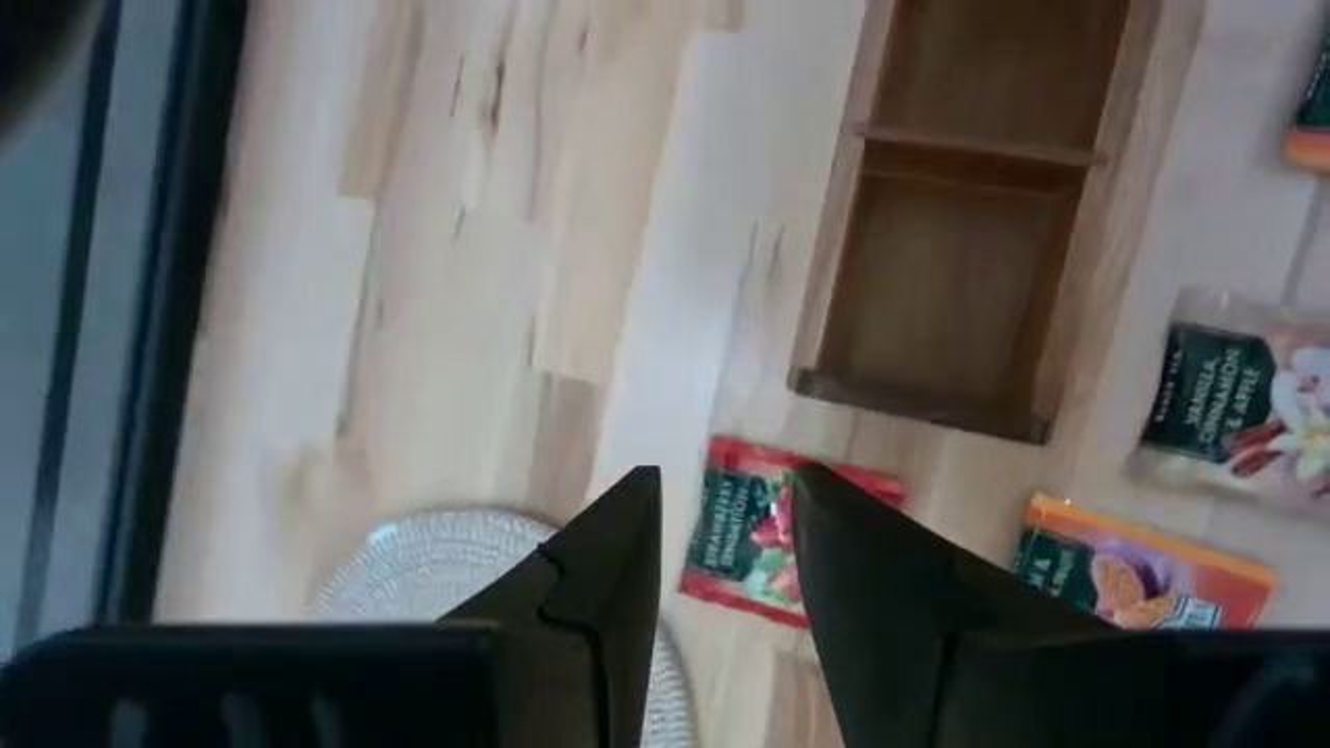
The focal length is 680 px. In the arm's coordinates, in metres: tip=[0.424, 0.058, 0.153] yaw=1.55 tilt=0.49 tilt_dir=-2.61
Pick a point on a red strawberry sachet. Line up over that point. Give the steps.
Red strawberry sachet: pixel (740, 574)
Spot straight below the gripper: (807, 456)
Gap right in the image ≈ -0.026 m
Gap up in the image ≈ -0.047 m
Image right, in the arm's axes = (cos(yaw), sin(yaw)) = (cos(1.55), sin(1.55)) = (0.021, 1.000)
Image up, in the arm's axes = (-sin(yaw), cos(yaw)) = (-1.000, 0.021)
Move = gap right × image right + gap up × image up = -0.026 × (0.021, 1.000) + (-0.047) × (-1.000, 0.021) = (0.046, -0.027) m
New position = tip + move = (0.424, 0.058) + (0.046, -0.027) = (0.470, 0.031) m
Distance to move = √(0.046² + (-0.027)²) = 0.053 m
Lined up before the move (within 0.02 m)? 0.053 ≥ 0.02, so no
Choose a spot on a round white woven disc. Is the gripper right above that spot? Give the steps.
Round white woven disc: pixel (437, 553)
Spot straight below the gripper: (807, 456)
Gap right in the image ≈ -0.161 m
Gap up in the image ≈ -0.045 m
Image right, in the arm's axes = (cos(yaw), sin(yaw)) = (cos(1.55), sin(1.55)) = (0.021, 1.000)
Image up, in the arm's axes = (-sin(yaw), cos(yaw)) = (-1.000, 0.021)
Move = gap right × image right + gap up × image up = -0.161 × (0.021, 1.000) + (-0.045) × (-1.000, 0.021) = (0.042, -0.162) m
New position = tip + move = (0.424, 0.058) + (0.042, -0.162) = (0.466, -0.104) m
Distance to move = √(0.042² + (-0.162)²) = 0.167 m
Lined up (within 0.02 m)? 0.167 ≥ 0.02, so no
